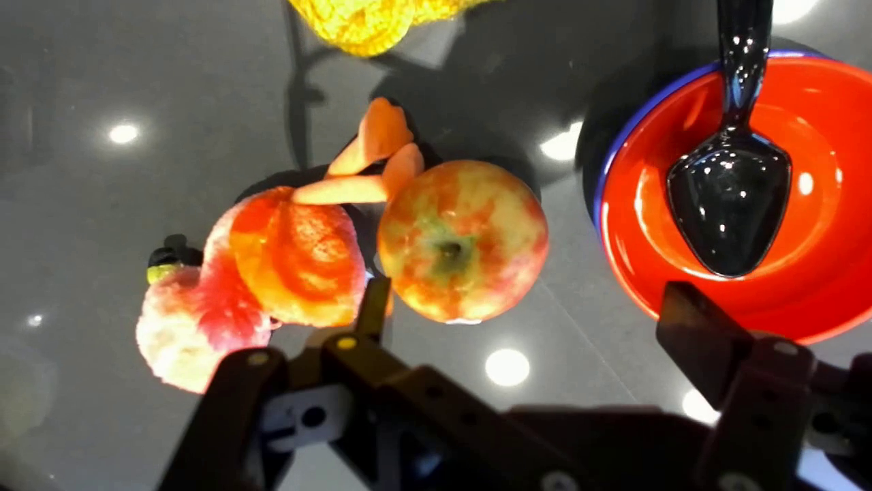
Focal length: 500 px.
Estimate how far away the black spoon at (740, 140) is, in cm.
24.1
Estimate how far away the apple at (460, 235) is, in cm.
25.0
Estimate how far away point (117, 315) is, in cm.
39.1
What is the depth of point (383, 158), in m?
0.292
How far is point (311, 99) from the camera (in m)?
0.300
